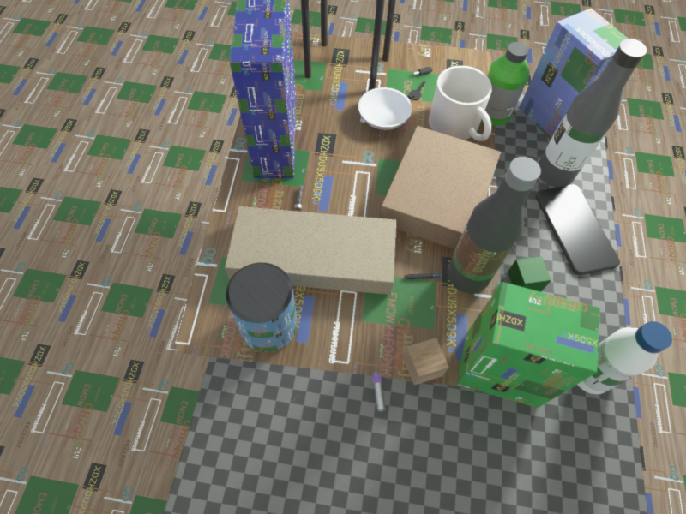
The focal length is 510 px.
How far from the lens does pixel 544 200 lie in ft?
2.481

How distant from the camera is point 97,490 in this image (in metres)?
1.114

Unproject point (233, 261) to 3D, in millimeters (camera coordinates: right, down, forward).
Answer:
(-143, 6, 661)

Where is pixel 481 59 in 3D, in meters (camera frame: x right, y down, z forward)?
(0.249, -0.356, 0.913)

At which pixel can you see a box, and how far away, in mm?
(568, 67), 729 mm

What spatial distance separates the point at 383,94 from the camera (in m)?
0.841

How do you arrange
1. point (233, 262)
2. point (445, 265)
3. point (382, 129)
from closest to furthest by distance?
1. point (233, 262)
2. point (445, 265)
3. point (382, 129)

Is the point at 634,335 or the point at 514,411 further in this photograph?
the point at 514,411

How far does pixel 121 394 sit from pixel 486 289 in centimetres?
94.0

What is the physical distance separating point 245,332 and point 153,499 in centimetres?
74.3

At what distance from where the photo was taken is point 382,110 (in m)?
0.841

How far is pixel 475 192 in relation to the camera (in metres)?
0.715

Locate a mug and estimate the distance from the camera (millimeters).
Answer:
(459, 113), 766 millimeters

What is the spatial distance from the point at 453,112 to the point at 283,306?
1.368ft

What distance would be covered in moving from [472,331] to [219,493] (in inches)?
13.60

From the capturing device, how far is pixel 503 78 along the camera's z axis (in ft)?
2.492

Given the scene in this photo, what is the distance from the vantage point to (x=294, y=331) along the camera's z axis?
0.642 meters

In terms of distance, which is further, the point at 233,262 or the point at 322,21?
the point at 322,21

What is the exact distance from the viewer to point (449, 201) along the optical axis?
706 mm

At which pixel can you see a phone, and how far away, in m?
(577,230), 0.733 m
